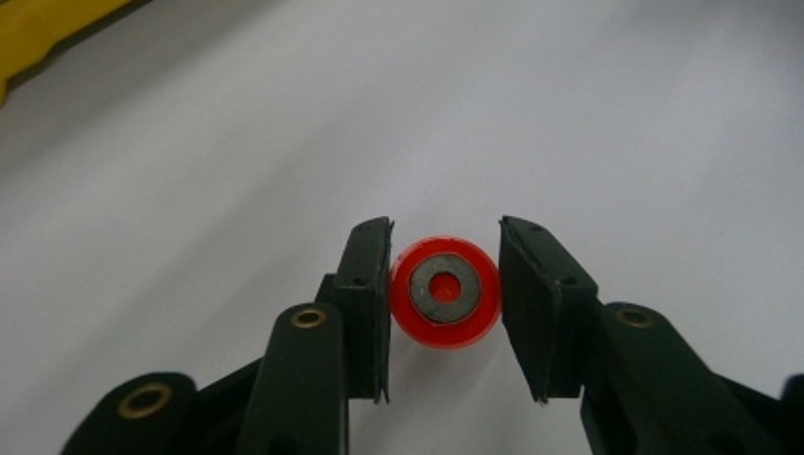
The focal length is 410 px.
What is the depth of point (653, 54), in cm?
19.9
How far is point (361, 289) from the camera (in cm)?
7.4
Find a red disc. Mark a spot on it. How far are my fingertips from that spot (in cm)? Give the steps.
Where the fingertips would meet: pixel (437, 255), depth ≈ 11.4 cm
Red disc: pixel (450, 336), depth ≈ 8.9 cm
Ahead = object depth − fingertip depth = 8.9 − 11.4 = -2.5 cm
Right of the fingertips ≈ 0.1 cm
Down from the fingertips ≈ 1.6 cm
Total distance = √(ahead² + right² + down²) = √((-2.5)² + 0.1² + 1.6²) = 3.0 cm
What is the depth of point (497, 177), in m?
0.161
